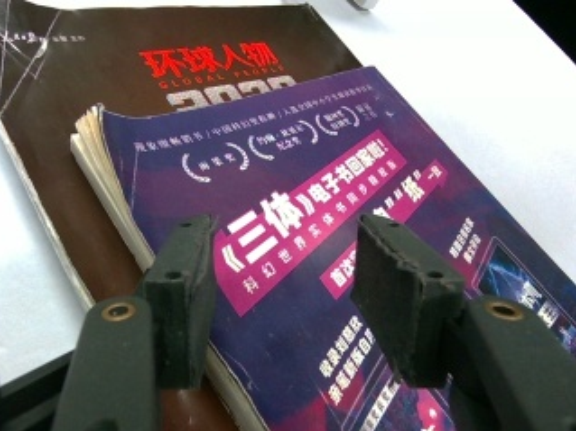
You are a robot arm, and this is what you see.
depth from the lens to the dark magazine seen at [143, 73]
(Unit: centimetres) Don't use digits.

seventeen centimetres

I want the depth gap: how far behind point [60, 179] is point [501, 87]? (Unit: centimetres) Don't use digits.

twenty-three centimetres

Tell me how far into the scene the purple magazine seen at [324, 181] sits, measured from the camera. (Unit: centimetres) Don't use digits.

seventeen centimetres

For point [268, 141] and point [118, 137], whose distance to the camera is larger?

point [268, 141]

